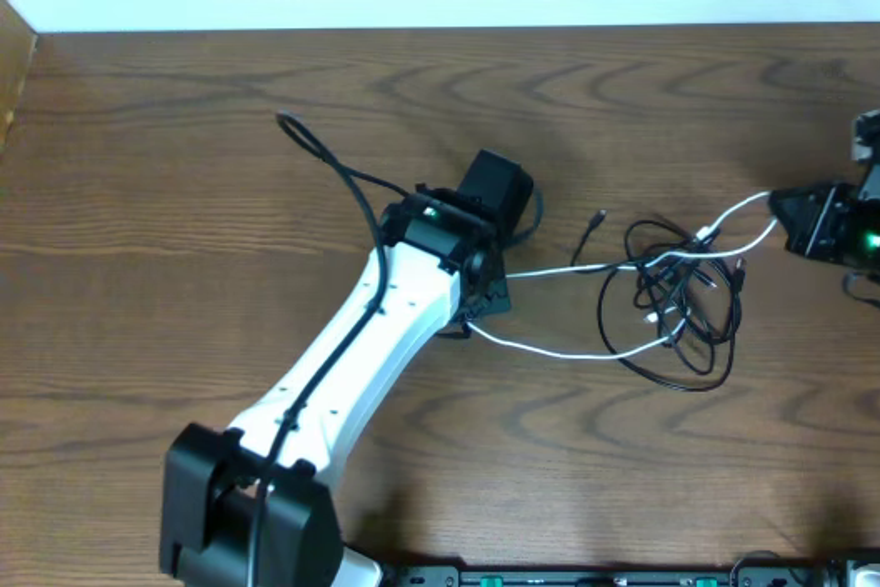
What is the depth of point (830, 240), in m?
0.630
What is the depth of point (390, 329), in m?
0.491
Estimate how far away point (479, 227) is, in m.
0.550
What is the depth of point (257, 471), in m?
0.446
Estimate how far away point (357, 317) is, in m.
0.491
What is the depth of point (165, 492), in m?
0.432
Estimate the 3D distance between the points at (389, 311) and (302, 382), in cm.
7.3
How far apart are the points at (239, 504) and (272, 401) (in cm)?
7.7
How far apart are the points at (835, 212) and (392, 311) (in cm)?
36.7
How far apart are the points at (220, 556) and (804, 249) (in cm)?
48.2
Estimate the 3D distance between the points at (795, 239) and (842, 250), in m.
0.038
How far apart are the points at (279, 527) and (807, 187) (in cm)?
51.1
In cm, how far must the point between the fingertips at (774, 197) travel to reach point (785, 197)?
2.0
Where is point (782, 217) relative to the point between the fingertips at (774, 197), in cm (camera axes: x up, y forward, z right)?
-2.1, -2.1, 0.1
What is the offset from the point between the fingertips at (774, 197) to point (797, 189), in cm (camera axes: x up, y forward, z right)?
0.3, -3.2, 1.1
